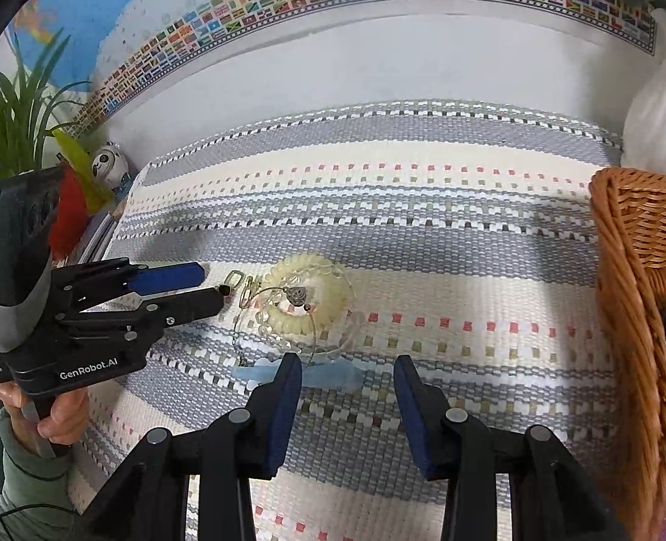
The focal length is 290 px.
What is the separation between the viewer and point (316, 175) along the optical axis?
22.8 centimetres

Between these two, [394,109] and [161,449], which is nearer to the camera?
[161,449]

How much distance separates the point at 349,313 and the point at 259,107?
26.5cm

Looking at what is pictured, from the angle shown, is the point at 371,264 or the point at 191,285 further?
the point at 191,285

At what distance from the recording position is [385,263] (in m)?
0.170

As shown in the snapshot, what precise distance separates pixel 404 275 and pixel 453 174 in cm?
9.2

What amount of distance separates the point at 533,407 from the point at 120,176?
60.0 cm

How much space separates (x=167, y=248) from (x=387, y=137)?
0.230 m

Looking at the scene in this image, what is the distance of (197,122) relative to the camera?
31.6cm

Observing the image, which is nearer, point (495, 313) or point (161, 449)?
point (161, 449)

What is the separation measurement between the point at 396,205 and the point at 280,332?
113mm

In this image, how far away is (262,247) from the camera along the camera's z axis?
0.208m

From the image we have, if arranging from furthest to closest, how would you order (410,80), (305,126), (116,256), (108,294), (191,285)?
(116,256)
(305,126)
(410,80)
(191,285)
(108,294)

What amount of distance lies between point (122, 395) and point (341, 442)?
19.1cm

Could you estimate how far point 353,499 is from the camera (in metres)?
0.105

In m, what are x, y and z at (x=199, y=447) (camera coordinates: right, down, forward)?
(-0.040, 0.051, 0.066)

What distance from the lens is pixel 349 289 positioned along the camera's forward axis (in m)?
0.164

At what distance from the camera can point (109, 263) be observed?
0.173 meters

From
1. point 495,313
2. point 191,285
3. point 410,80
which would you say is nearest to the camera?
point 495,313

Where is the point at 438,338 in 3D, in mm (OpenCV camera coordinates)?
(54, 34, 137)

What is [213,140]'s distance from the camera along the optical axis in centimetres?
30.9

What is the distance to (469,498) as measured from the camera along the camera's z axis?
1.67 inches

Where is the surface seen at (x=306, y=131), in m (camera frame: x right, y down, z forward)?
(-0.027, -0.136, 0.258)
